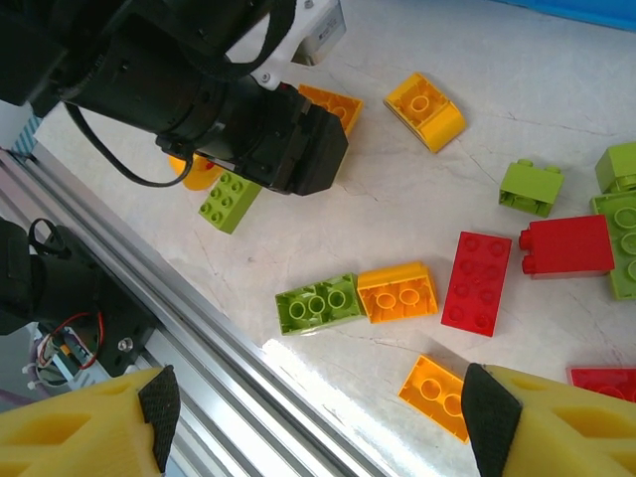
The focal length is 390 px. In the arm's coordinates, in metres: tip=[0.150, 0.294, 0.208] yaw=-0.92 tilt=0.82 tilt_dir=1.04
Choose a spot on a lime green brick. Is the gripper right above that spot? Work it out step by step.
Lime green brick: at (617, 164)
Going straight down, the gripper lands at: (422, 365)
Offset right in the image ≈ 0.121 m
Offset up in the image ≈ 0.111 m
Image right, in the arm's axes = (cos(yaw), sin(yaw)) = (cos(-0.92), sin(-0.92)) = (0.606, -0.796)
Image up, in the arm's axes = (-sin(yaw), cos(yaw)) = (0.796, 0.606)
Move = offset right × image right + offset up × image up = 0.121 × (0.606, -0.796) + 0.111 × (0.796, 0.606) = (0.162, -0.029) m
New position = tip + move = (0.150, 0.294) + (0.162, -0.029) = (0.312, 0.265) m
Length of the move = √(0.162² + (-0.029)²) = 0.165 m
Lined up (within 0.02 m)? 0.165 ≥ 0.02, so no
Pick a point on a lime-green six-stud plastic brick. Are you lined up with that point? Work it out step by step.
Lime-green six-stud plastic brick: at (617, 208)
Going straight down, the gripper lands at: (422, 365)
Offset right in the image ≈ 0.122 m
Offset up in the image ≈ 0.091 m
Image right, in the arm's axes = (cos(yaw), sin(yaw)) = (cos(-0.92), sin(-0.92)) = (0.606, -0.796)
Image up, in the arm's axes = (-sin(yaw), cos(yaw)) = (0.796, 0.606)
Move = offset right × image right + offset up × image up = 0.122 × (0.606, -0.796) + 0.091 × (0.796, 0.606) = (0.146, -0.042) m
New position = tip + move = (0.150, 0.294) + (0.146, -0.042) = (0.296, 0.252) m
Length of the move = √(0.146² + (-0.042)²) = 0.152 m
Lined up (within 0.02 m)? 0.152 ≥ 0.02, so no
